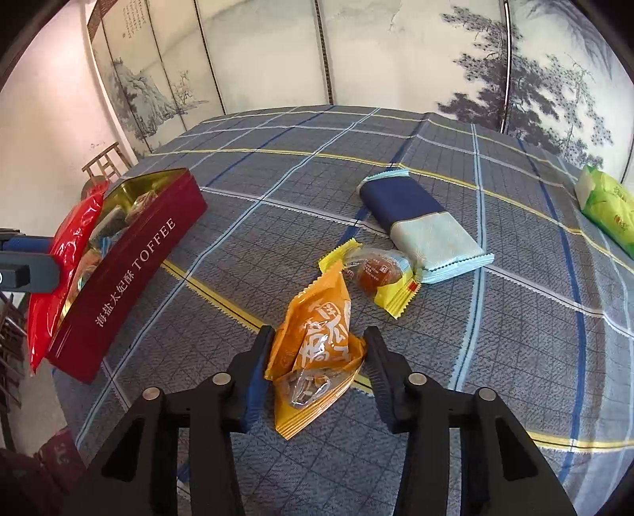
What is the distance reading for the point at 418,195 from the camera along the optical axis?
0.602 feet

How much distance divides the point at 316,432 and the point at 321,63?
0.79 metres

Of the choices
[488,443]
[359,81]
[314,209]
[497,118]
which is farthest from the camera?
[359,81]

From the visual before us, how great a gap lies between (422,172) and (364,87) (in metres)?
0.49

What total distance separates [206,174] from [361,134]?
0.24 m

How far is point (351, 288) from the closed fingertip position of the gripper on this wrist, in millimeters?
40

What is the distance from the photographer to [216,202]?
251mm

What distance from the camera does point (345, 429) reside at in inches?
3.95

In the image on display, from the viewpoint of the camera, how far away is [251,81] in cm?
65.3

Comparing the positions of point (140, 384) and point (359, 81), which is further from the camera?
point (359, 81)

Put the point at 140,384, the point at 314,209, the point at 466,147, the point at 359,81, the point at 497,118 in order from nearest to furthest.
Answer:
the point at 140,384, the point at 314,209, the point at 466,147, the point at 497,118, the point at 359,81

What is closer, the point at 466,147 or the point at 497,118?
the point at 466,147

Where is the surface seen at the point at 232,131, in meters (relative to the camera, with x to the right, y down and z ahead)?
(-0.186, -0.303, 0.453)

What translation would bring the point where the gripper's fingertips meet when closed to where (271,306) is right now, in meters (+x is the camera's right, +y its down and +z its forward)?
(-0.031, -0.013, 0.024)

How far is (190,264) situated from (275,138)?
27.7 centimetres

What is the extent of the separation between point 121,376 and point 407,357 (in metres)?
0.20

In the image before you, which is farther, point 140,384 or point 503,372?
point 140,384

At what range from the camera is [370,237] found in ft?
0.59

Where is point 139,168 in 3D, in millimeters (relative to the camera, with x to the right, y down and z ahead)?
(-461, -261, 466)

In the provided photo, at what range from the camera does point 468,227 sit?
0.570 ft

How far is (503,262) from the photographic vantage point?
0.482 ft

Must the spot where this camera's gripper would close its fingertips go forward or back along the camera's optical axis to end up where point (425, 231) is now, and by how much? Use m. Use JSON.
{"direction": "forward", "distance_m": 0.026}

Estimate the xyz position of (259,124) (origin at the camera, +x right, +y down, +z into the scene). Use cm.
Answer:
(-12.6, -31.4, 44.9)

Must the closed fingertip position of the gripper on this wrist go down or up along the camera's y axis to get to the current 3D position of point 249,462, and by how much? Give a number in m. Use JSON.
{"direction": "down", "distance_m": 0.062}

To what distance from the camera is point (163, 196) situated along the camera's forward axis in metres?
0.19

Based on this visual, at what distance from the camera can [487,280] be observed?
14.0cm

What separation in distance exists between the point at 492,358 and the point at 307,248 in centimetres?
14.8
